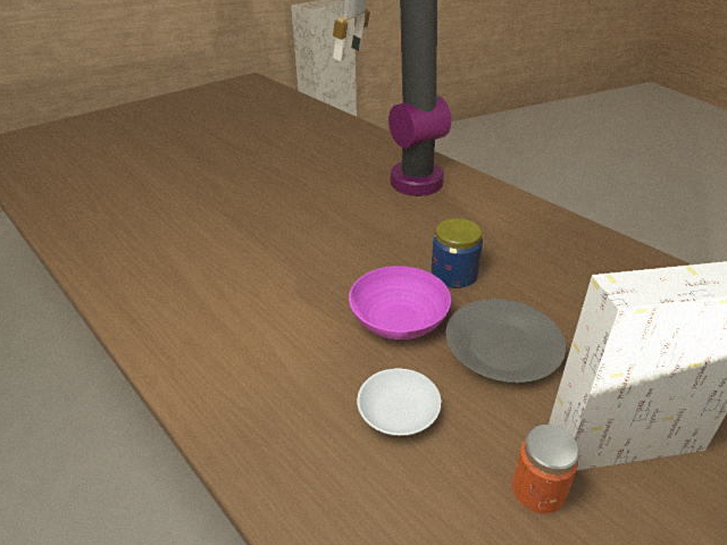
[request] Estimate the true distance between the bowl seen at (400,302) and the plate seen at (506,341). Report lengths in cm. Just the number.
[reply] 19.1
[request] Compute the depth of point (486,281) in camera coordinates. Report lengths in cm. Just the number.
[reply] 101.4
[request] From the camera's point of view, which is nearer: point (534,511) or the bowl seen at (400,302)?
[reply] point (534,511)
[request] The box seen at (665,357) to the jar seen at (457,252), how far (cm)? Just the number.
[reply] 41.1
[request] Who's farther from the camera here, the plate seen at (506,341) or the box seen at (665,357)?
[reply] plate
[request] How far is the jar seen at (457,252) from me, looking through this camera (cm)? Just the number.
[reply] 94.4
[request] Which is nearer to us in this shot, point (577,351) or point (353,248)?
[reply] point (577,351)
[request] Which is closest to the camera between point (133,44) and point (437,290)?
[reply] point (437,290)
